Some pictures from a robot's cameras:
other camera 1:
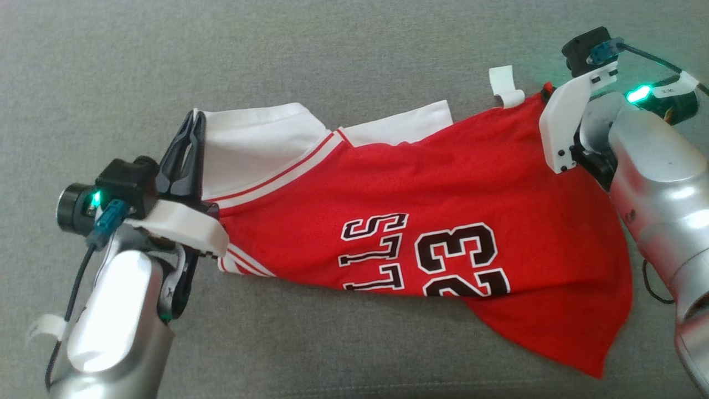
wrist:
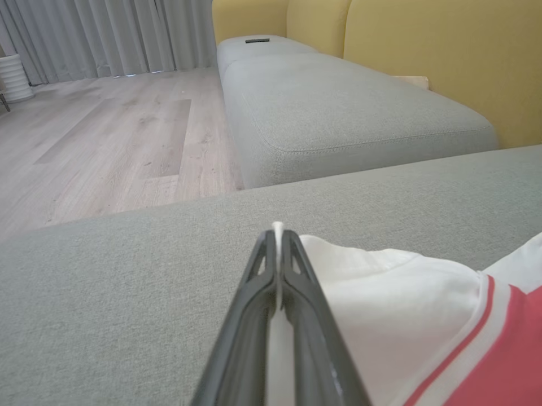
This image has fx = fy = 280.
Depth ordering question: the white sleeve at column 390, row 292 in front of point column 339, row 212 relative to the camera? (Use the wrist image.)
yes
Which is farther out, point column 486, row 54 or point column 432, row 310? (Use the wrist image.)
point column 486, row 54
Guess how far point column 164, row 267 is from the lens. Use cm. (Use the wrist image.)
23.6 cm
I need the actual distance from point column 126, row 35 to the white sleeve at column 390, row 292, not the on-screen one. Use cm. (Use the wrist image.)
380.8 cm
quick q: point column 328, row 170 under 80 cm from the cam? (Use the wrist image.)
yes
